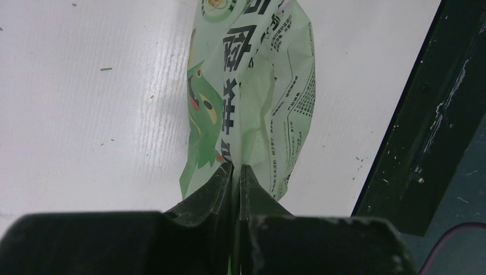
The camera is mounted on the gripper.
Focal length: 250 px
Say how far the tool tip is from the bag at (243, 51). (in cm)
6.6
